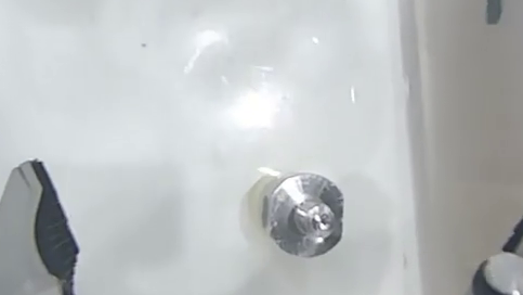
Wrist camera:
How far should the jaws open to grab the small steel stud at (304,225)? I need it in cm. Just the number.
2.6
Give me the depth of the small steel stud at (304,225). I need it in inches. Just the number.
6.2
